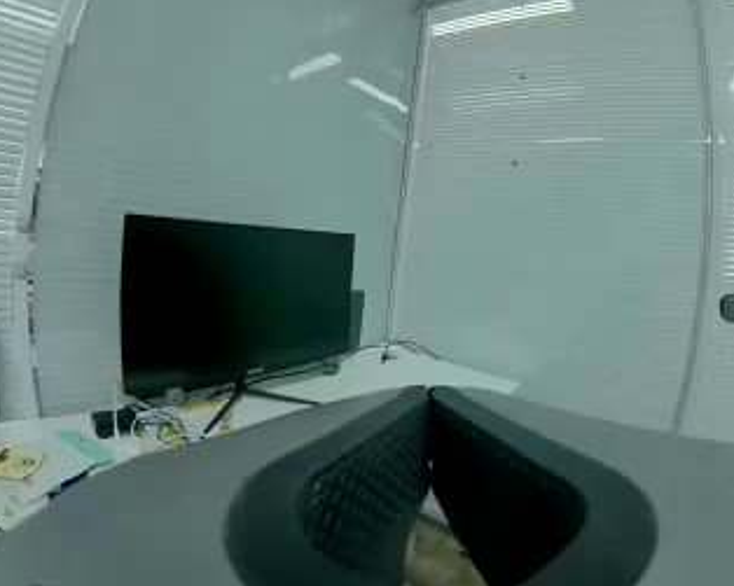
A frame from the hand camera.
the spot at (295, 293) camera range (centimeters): 93.2
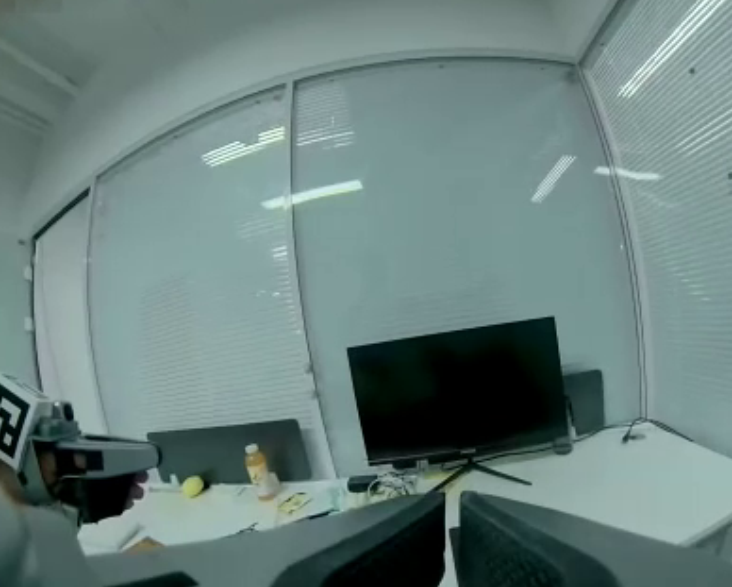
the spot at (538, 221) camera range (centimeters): 91.5
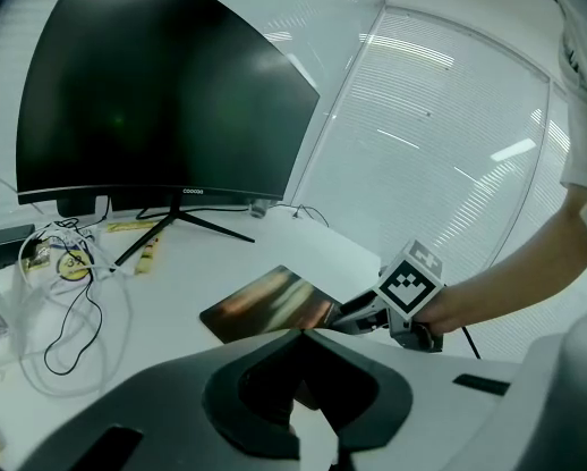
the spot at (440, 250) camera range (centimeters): 70.4
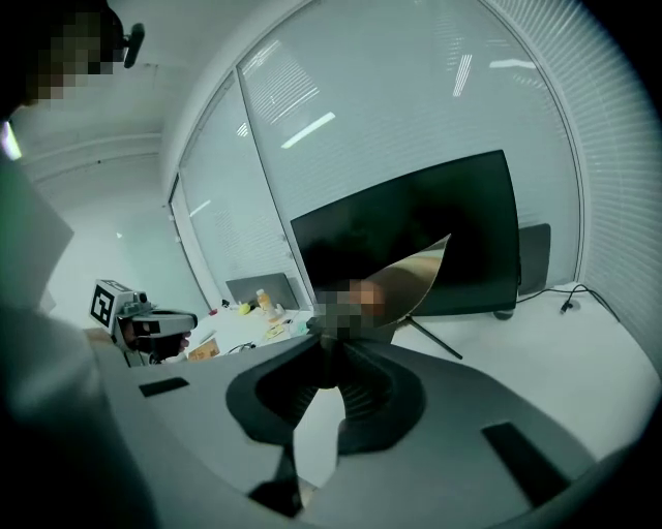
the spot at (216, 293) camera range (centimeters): 148.6
